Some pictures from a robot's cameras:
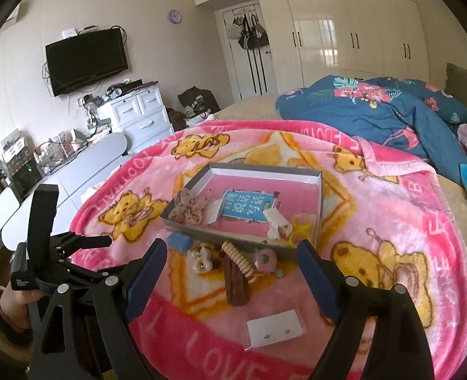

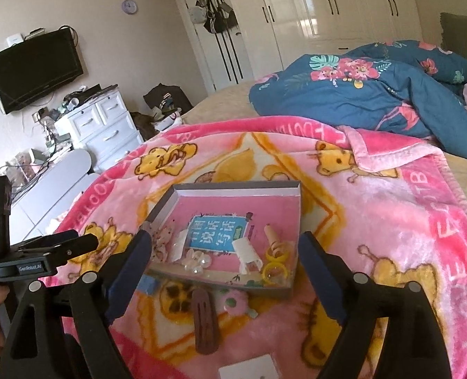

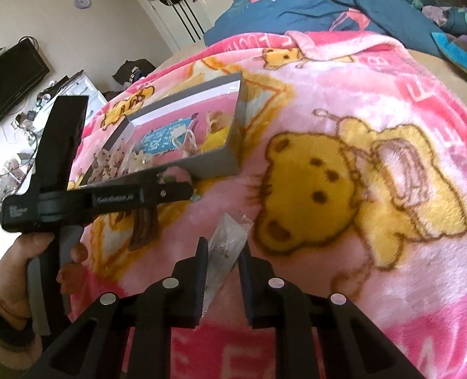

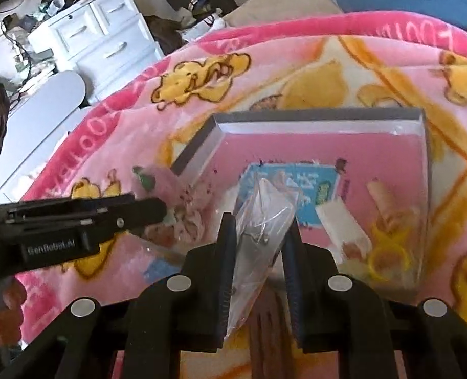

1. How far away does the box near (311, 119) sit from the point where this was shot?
39.9 centimetres
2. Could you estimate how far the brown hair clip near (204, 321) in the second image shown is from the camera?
25.7 centimetres
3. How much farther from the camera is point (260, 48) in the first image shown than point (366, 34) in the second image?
97.6 centimetres
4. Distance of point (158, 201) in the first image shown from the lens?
48.4 centimetres
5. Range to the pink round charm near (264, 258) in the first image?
26.3 centimetres
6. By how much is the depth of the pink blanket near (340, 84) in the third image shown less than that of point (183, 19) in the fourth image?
153.5 centimetres
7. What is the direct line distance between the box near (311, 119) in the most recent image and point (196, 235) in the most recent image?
21.1 centimetres
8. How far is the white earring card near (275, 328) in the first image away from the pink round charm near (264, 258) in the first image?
10.5 centimetres
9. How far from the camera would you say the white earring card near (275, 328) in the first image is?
18.7 centimetres
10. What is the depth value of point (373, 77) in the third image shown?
22.3 centimetres
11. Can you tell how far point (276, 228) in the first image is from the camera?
29.2 centimetres
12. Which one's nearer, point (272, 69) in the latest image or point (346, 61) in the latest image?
Point (346, 61) in the latest image
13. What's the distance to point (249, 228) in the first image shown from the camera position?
36.0 centimetres
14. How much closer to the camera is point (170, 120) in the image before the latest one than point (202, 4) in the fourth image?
154.6 centimetres
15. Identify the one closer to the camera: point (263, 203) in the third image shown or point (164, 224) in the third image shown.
Point (263, 203) in the third image shown
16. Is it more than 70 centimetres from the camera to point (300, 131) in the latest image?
Nope
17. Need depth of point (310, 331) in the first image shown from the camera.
18.0 centimetres
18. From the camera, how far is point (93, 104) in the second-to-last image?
128.9 centimetres
